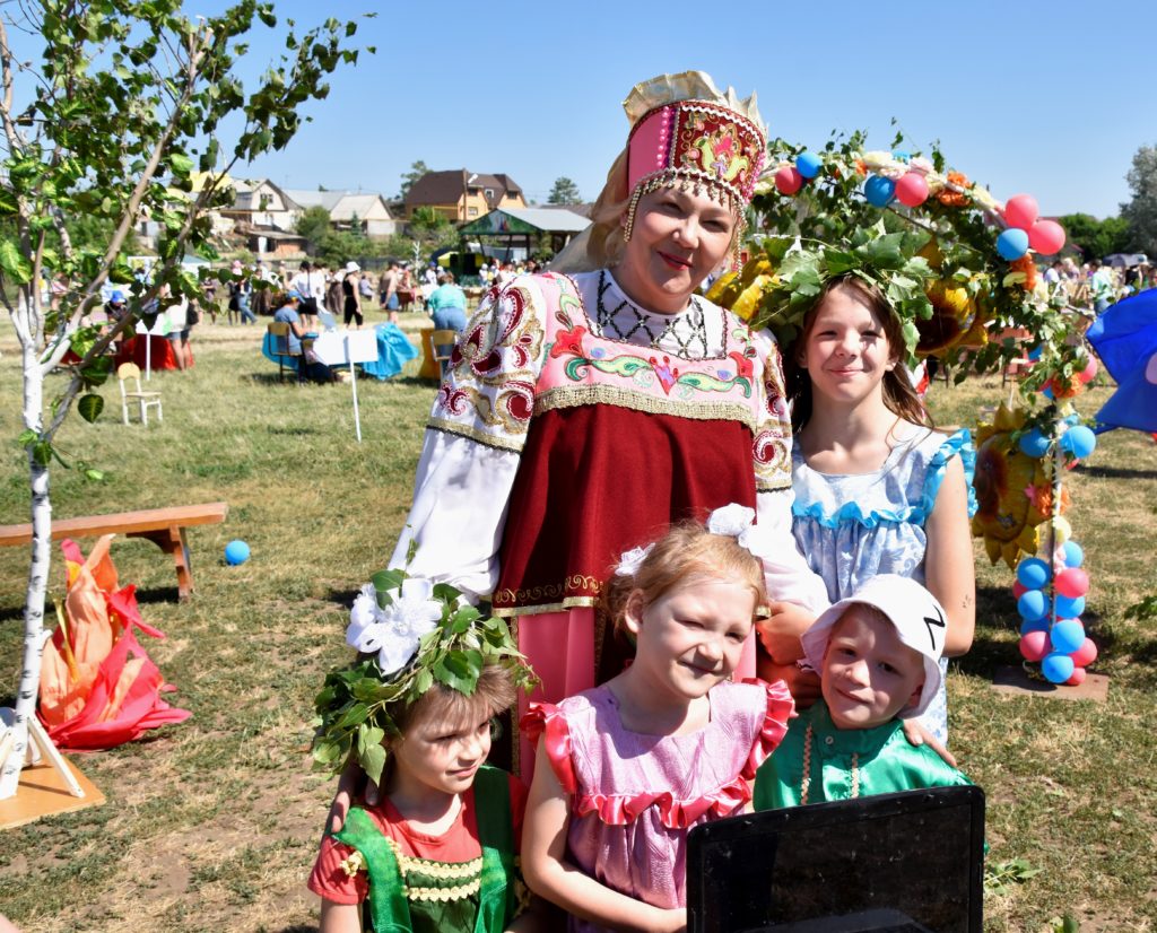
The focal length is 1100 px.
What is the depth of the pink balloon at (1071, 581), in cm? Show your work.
Edge pixels: (1053, 583), (1089, 583)
Physical size ≈ 17.3 cm
Size in the image = 1089 - 1053 = 36 px
Depth = focal length · physical size / size in the image = 1100 · 17.3 / 36 = 528.6 cm
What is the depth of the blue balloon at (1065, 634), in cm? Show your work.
Edge pixels: (1050, 636), (1085, 636)
Physical size ≈ 17.5 cm
Size in the image = 1085 - 1050 = 35 px
Depth = focal length · physical size / size in the image = 1100 · 17.5 / 35 = 550.0 cm
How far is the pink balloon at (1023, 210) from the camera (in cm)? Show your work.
Edge pixels: (1024, 194), (1024, 230)
Physical size ≈ 12.9 cm
Size in the image = 230 - 194 = 36 px
Depth = focal length · physical size / size in the image = 1100 · 12.9 / 36 = 394.2 cm
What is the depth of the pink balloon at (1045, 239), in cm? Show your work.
Edge pixels: (1046, 218), (1046, 255)
Physical size ≈ 13.7 cm
Size in the image = 255 - 218 = 37 px
Depth = focal length · physical size / size in the image = 1100 · 13.7 / 37 = 407.3 cm
